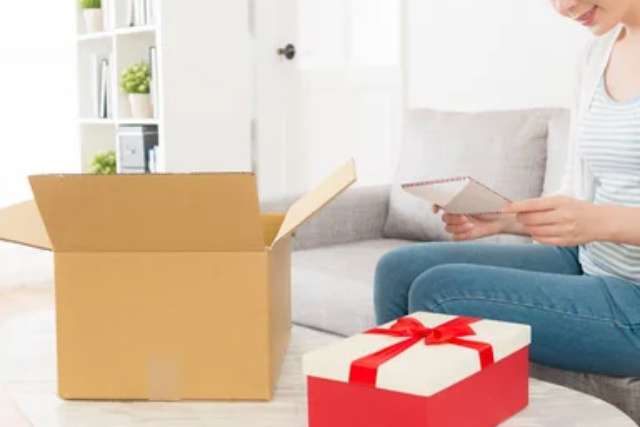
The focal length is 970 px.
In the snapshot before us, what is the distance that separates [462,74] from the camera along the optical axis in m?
3.07

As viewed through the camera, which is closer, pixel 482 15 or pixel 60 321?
pixel 60 321

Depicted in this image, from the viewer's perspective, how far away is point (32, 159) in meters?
4.40

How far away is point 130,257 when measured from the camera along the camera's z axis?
3.95 feet

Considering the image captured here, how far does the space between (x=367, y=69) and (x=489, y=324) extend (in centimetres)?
237

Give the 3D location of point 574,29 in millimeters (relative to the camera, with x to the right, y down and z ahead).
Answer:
(704, -510, 2675)

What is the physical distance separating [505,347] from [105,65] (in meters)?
3.42

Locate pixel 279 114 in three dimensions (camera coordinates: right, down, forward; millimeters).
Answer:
(-170, -413, 4023)

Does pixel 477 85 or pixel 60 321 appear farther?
pixel 477 85

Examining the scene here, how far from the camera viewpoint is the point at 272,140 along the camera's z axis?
4.04 meters

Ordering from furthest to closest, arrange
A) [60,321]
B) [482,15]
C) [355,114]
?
[355,114] → [482,15] → [60,321]

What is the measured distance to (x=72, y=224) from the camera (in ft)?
3.89

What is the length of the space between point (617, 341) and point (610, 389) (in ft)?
0.40

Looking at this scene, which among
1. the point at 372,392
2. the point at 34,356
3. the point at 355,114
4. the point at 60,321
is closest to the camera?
the point at 372,392

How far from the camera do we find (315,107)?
12.6ft

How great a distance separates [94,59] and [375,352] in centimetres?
350

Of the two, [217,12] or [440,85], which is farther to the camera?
[217,12]

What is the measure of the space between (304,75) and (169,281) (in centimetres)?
277

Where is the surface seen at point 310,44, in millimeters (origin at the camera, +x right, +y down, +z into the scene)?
(-37, -675, 3845)

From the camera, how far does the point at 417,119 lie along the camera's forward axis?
278 cm

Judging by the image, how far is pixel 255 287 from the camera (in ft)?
3.92

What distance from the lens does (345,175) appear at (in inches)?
50.1

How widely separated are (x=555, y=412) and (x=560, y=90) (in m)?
1.70
